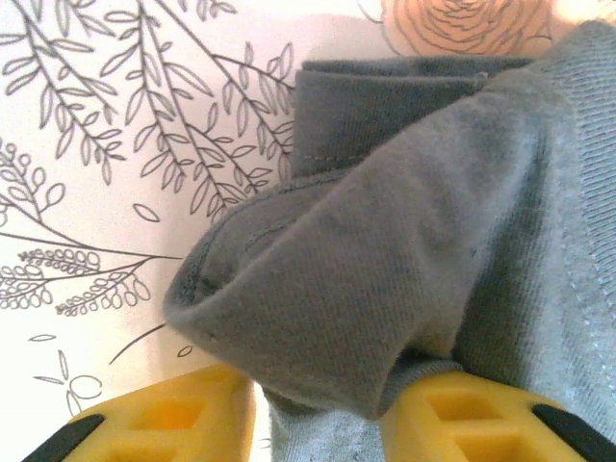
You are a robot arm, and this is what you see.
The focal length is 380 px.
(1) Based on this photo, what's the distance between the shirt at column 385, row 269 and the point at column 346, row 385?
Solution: 0.026 meters
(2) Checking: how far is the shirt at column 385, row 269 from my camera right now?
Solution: 0.076 meters
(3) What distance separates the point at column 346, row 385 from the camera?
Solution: 0.078 meters
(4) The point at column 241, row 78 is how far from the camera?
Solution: 0.075 meters
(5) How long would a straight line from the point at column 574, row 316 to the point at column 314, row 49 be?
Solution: 0.086 meters
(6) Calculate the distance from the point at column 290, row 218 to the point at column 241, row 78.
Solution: 0.030 meters
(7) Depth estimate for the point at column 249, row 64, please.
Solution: 0.074 meters
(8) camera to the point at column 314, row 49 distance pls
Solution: 0.076 meters
